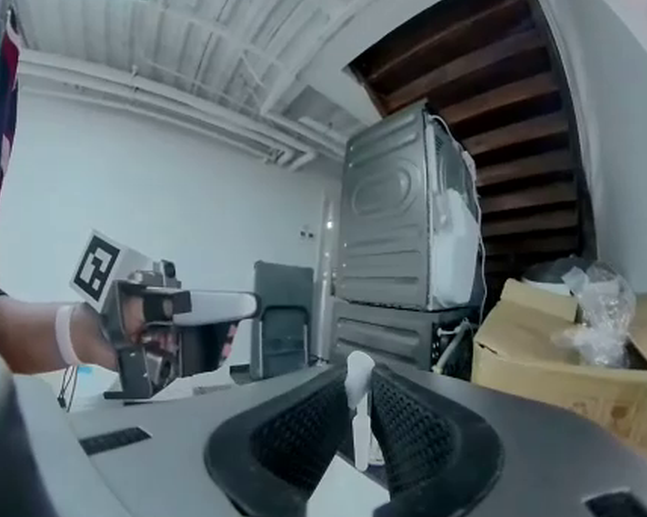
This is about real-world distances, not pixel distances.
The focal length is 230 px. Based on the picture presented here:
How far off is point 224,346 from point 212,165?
2.32 m

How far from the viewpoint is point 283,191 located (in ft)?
8.16

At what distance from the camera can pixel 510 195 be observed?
1434 mm

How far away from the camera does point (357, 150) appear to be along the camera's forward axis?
103.6cm

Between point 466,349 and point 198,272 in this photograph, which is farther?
point 198,272

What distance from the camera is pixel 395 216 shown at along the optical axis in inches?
32.22

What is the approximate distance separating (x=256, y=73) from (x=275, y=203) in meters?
1.25

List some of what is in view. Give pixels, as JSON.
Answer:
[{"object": "slim white stick", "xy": [357, 425]}]

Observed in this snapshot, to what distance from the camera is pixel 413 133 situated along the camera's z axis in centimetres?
78.5

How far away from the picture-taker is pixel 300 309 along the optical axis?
7.563 ft

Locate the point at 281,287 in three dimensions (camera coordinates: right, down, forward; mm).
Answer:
(-403, 284, 2231)

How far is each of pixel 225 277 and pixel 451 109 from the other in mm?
2306

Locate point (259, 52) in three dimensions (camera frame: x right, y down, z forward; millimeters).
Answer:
(-548, -1499, 1346)

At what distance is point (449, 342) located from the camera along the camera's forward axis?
2.213 feet

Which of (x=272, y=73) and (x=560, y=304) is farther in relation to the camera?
(x=272, y=73)

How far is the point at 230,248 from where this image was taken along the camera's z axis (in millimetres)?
2140

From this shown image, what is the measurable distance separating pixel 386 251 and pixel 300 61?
138.2 cm

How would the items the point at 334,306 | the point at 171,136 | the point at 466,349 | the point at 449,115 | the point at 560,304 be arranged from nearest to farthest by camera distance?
1. the point at 560,304
2. the point at 466,349
3. the point at 334,306
4. the point at 449,115
5. the point at 171,136
